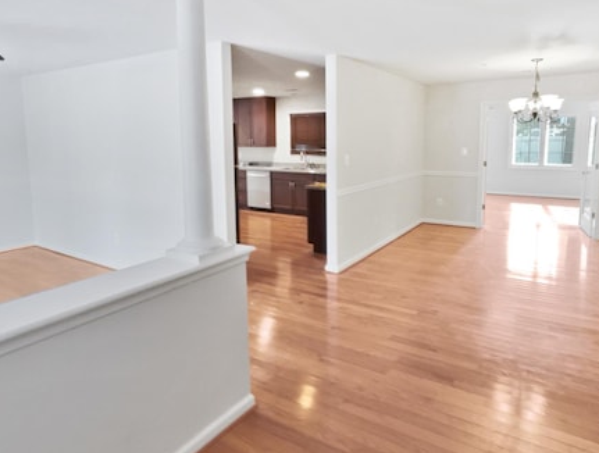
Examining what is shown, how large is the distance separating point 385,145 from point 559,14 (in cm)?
298

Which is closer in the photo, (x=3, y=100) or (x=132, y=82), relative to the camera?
(x=132, y=82)

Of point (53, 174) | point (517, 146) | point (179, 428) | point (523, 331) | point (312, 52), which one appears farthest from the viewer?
point (517, 146)

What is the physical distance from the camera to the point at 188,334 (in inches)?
85.0

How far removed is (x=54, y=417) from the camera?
5.19 feet

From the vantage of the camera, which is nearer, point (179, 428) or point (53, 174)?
point (179, 428)

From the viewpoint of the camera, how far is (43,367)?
1533 mm

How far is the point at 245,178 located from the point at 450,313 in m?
6.46

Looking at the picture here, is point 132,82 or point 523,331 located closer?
point 523,331

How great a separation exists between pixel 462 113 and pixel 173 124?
4825 millimetres

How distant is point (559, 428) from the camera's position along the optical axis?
241 cm

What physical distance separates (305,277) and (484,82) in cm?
445

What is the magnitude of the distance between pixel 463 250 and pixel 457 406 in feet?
12.6

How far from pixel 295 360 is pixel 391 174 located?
4036 mm

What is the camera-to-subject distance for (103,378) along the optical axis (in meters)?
1.76

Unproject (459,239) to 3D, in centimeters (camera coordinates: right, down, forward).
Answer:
(230, 20, 680)

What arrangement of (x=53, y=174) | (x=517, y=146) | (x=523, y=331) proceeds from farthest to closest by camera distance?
(x=517, y=146), (x=53, y=174), (x=523, y=331)

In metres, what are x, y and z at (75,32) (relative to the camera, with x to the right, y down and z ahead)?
(-1.84, -1.58, 3.80)

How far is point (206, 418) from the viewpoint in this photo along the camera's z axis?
2.29m

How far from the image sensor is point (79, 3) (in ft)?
9.90

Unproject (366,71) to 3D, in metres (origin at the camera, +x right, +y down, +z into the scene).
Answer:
(0.78, -1.82, 5.55)

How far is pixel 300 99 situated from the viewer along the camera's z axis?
30.4 ft

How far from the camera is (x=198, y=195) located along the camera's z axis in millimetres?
2251
